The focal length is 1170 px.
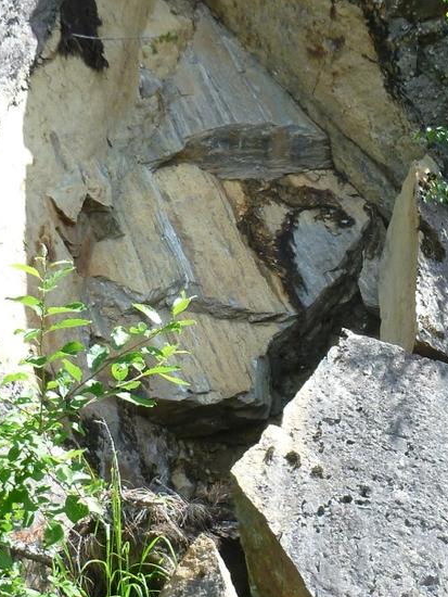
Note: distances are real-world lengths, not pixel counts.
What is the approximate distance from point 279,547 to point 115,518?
0.62 metres

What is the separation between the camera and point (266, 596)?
3.59m

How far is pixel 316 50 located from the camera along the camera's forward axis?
5216mm

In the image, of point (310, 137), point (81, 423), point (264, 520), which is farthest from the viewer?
point (310, 137)

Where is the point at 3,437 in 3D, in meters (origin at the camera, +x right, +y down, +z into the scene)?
(-0.61, 0.39, 3.27)

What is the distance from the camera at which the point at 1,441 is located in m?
3.30

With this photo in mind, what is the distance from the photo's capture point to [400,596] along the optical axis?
3.33 metres

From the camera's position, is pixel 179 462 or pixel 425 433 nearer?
pixel 425 433

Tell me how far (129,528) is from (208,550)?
0.52 m

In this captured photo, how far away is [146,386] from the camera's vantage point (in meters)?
4.69

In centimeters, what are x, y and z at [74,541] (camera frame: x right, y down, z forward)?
(-49, 79, 385)

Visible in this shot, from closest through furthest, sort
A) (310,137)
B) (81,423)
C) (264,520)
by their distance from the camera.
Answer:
(264,520) → (81,423) → (310,137)

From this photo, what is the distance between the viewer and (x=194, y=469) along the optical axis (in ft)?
15.4

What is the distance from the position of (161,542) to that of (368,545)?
0.83 metres

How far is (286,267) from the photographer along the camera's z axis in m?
4.99

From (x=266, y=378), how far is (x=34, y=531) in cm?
136

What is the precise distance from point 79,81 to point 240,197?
832mm

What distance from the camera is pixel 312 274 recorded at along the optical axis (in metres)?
5.00

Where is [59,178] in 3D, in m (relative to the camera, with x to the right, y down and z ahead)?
(-0.65, -0.48, 4.74)

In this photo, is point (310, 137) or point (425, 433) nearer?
point (425, 433)

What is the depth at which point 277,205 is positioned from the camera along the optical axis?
5144mm

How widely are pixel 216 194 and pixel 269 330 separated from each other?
664 millimetres

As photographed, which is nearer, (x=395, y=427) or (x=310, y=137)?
(x=395, y=427)
